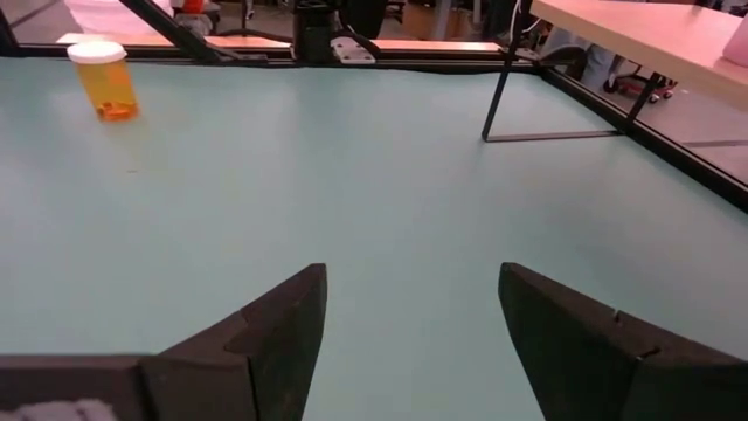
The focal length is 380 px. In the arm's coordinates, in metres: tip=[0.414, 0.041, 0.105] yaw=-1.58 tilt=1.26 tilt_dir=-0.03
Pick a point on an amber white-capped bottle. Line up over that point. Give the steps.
Amber white-capped bottle: pixel (105, 80)
Going straight down, the gripper lands: below the image
Error right in the image ≈ -0.267 m
Error up in the image ≈ 0.286 m
Image right, in the arm's axes = (cos(yaw), sin(yaw)) = (cos(-1.58), sin(-1.58)) = (-0.009, -1.000)
Image up, in the arm's axes = (-sin(yaw), cos(yaw)) = (1.000, -0.009)
Move = error right × image right + error up × image up = -0.267 × (-0.009, -1.000) + 0.286 × (1.000, -0.009) = (0.288, 0.264) m
New position = tip + move = (0.414, 0.041) + (0.288, 0.264) = (0.702, 0.305) m
Length of the move = √(0.288² + 0.264²) = 0.391 m
Lined up before the move (within 0.02 m)? 0.391 ≥ 0.02, so no
